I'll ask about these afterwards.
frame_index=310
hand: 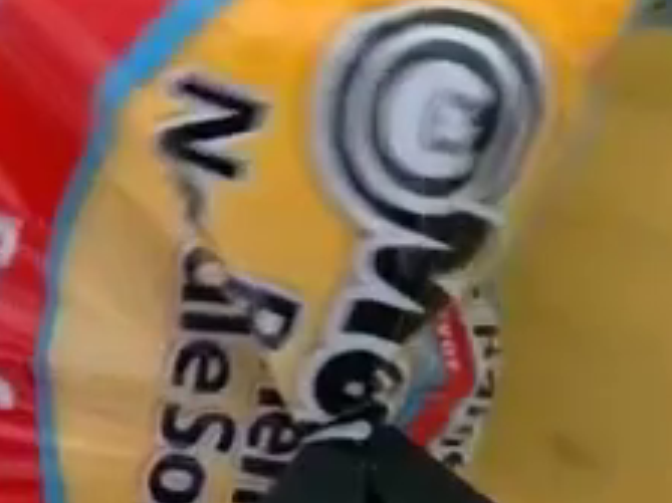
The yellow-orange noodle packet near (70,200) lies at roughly 4.3 inches from the camera.
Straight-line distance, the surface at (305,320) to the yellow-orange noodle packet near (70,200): 1.2 inches.
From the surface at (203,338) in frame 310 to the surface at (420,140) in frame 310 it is 1.3 inches.
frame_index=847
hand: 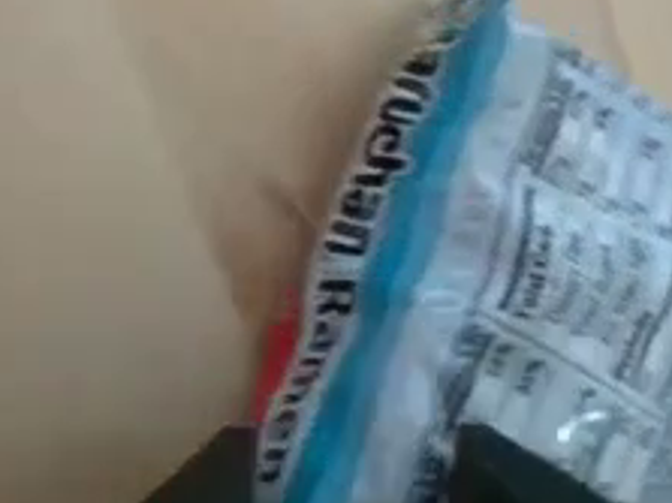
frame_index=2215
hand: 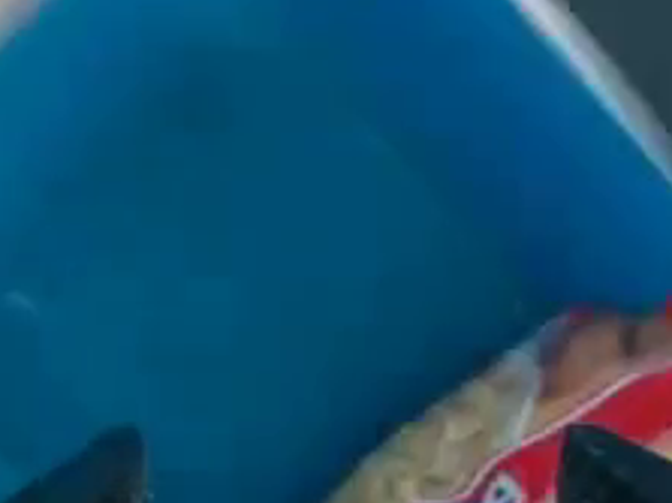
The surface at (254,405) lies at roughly 8.3 inches from the camera.
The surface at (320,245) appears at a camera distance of 8.7 inches.
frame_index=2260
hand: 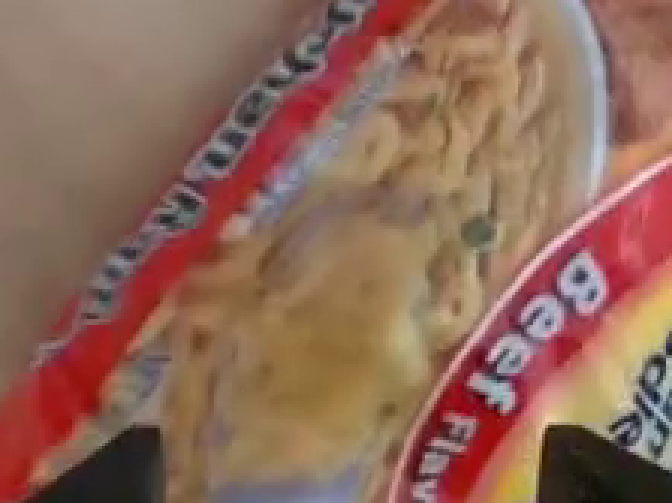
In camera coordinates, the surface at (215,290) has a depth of 4.9 inches.
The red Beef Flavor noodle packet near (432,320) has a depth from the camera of 5.2 inches.
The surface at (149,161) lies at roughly 5.8 inches from the camera.
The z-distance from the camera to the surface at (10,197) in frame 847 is 4.1 inches.
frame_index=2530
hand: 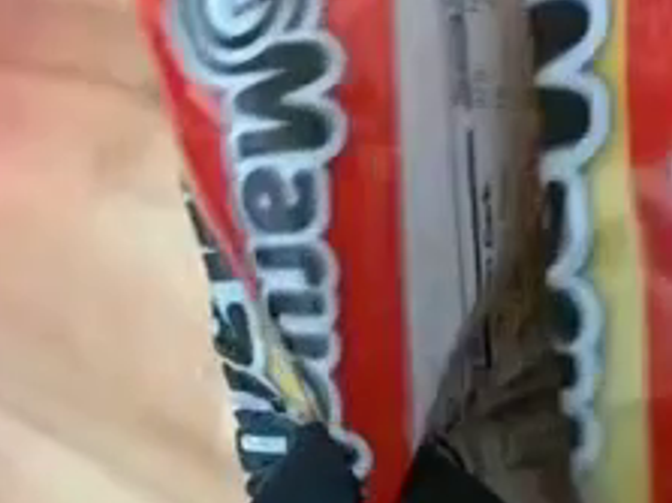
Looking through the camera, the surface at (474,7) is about 3.9 inches away.
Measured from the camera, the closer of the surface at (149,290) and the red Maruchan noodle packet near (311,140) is the red Maruchan noodle packet near (311,140).
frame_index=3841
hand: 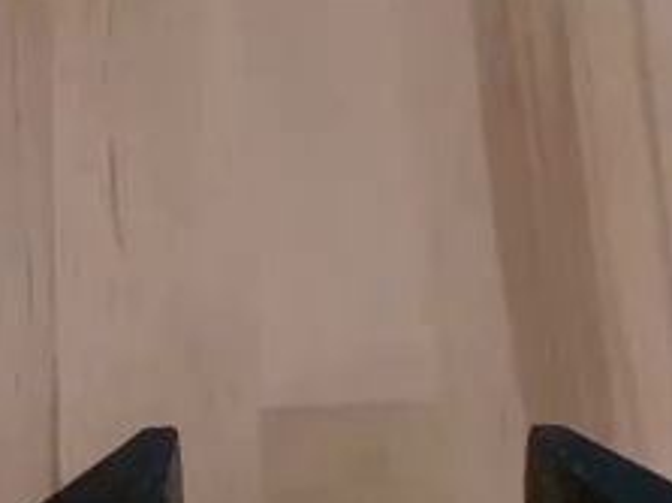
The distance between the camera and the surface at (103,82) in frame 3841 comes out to 9.3 inches.
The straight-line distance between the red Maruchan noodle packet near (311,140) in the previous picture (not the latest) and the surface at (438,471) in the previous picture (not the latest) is 1.3 inches.
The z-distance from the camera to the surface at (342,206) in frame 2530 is 3.6 inches.
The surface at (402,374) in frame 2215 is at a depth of 8.7 inches.
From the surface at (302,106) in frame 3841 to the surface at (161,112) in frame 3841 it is 1.4 inches.
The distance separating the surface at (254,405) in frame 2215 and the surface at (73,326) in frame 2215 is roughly 1.7 inches.
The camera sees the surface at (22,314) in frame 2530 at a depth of 12.1 inches.
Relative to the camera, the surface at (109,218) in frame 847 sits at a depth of 4.4 inches.
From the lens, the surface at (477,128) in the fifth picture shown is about 3.9 inches away.
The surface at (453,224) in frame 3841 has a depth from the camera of 10.0 inches.
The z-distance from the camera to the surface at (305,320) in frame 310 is 3.9 inches.
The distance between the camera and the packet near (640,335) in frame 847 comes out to 5.2 inches.
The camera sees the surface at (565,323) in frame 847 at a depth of 4.9 inches.
